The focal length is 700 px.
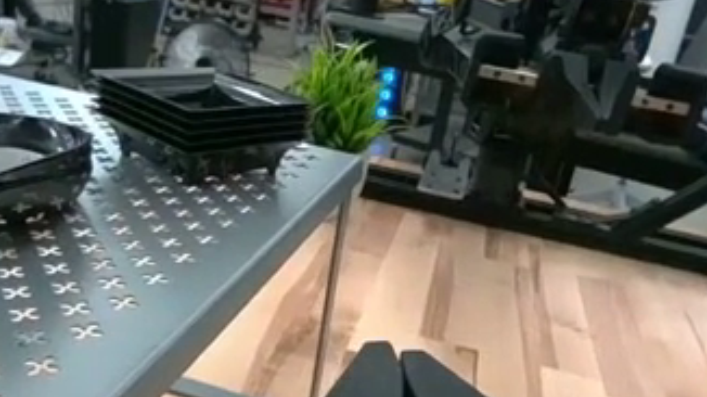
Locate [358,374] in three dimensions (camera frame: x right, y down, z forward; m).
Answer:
(0.001, 0.023, 0.091)

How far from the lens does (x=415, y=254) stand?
648 millimetres

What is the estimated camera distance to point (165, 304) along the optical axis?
17.6 cm

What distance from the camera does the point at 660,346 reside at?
560mm

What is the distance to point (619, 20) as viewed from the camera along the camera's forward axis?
561mm

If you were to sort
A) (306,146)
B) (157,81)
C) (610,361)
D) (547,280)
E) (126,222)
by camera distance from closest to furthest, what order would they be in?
(126,222) → (157,81) → (306,146) → (610,361) → (547,280)

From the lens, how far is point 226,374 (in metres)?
0.42

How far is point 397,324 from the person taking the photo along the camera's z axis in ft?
1.71

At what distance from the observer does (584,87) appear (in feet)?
1.80

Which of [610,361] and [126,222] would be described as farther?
[610,361]

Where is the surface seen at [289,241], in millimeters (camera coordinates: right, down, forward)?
(-22, 15, 244)

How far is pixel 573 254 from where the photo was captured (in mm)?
718

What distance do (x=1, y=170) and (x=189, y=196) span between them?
6.4 cm

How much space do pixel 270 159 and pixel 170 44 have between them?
13.256 feet

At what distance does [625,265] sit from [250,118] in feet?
1.81

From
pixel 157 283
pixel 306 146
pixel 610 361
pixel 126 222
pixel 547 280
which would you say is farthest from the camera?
pixel 547 280

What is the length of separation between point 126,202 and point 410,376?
6.48 inches

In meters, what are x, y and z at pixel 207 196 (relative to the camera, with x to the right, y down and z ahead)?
(-0.052, 0.000, 0.251)

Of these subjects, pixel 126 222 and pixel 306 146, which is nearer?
pixel 126 222

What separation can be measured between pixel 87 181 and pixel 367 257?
41.4 cm

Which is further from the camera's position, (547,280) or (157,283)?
(547,280)

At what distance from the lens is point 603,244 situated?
74.7 cm

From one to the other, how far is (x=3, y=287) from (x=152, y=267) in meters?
0.04
